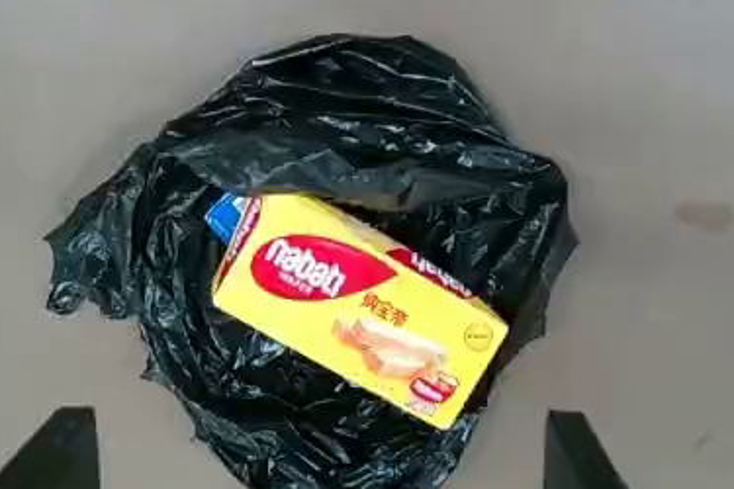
Let me know the depth of the black bag seen at (372, 126). Reply in plain English.

The depth of the black bag seen at (372, 126) is 56.8 cm.

Verify: width of the black bag seen at (372, 126) > 70 cm? Write 1 for yes and 0 for no.

0

